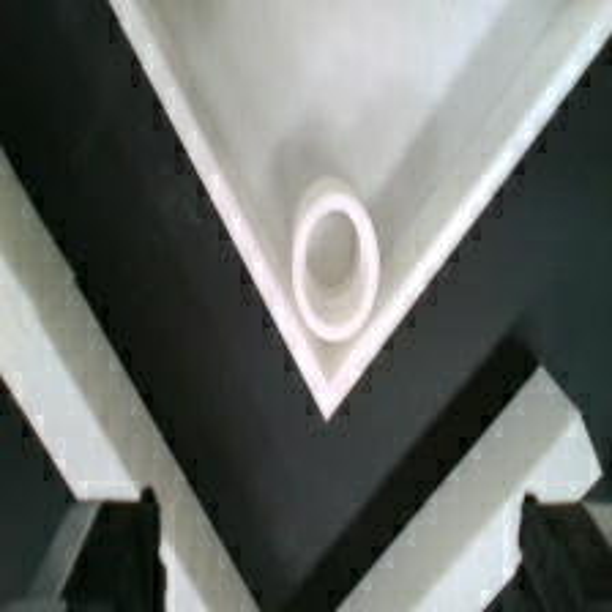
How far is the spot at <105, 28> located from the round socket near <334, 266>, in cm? Close to 10.6 cm.
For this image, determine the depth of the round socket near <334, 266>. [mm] Maybe 188 mm.
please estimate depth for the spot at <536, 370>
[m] The depth is 0.199 m.
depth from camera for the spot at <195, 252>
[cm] About 18.5 cm from the camera.
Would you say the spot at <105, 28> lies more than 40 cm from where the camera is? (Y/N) N
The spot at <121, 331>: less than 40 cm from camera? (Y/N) Y
